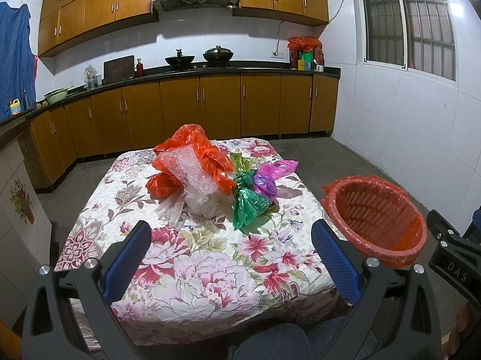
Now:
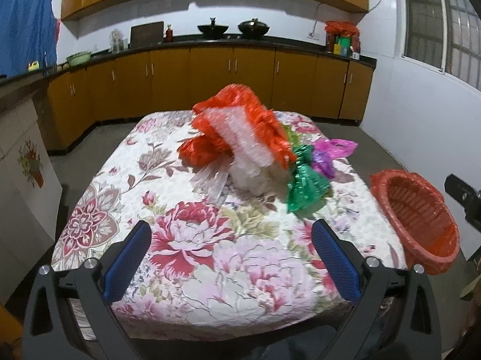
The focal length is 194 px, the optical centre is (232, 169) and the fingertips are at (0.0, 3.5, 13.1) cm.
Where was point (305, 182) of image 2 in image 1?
[244, 203]
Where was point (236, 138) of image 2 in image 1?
[184, 174]
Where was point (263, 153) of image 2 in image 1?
[207, 184]
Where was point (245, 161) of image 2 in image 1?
[193, 192]
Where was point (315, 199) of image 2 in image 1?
[254, 216]
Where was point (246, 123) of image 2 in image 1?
[194, 160]
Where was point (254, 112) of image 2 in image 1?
[200, 149]
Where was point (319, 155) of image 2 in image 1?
[259, 178]
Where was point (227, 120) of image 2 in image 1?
[176, 160]
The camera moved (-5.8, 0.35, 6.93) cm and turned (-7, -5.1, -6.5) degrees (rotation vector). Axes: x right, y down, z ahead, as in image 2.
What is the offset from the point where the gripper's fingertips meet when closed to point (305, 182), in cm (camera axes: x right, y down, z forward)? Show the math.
Match in image 1: (244, 203)
Lens distortion: too large to triangulate
Depth by eye ≈ 26.2 cm
Right of the camera ≈ 10.4 cm
Down from the camera ≈ 1.9 cm
From the fingertips = (right, down, depth) − fingertips = (10.4, 1.9, 26.2) − (0.0, 3.5, 13.1) = (10.4, -1.6, 13.1) cm
Would the fingertips close on that exact spot? no
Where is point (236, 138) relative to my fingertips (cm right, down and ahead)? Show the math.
Match in image 1: (184, 174)
Lens distortion: small
Without the rotation = (184, 174) rotated by (7, 5.1, 6.5) degrees = (203, 146)
Shift in x = 203 − 236 = -33 px
Pixels from centre = 203 − 232 = -29 px
Depth = (focal length × move right − pixels from centre × move ahead) ÷ shift = (194 × (-5.8) − (-29) × 6.93) ÷ (-33) = (-1125.2 − (-200.97)) ÷ (-33) = -924.23 ÷ (-33) = 28.0 cm
Right of the camera = (x − centre x) × depth ÷ focal length = (236 − 232) × 28.0 ÷ 194 = 0.6 cm
Down from the camera = (y − centre y) × depth ÷ focal length = (138 − 169) × 28.0 ÷ 194 = -4.5 cm
From the fingertips = (right, down, depth) − fingertips = (0.6, -4.5, 28.0) − (0.0, 3.5, 13.1) = (0.6, -8.0, 14.9) cm
Would the fingertips close on that exact spot? no
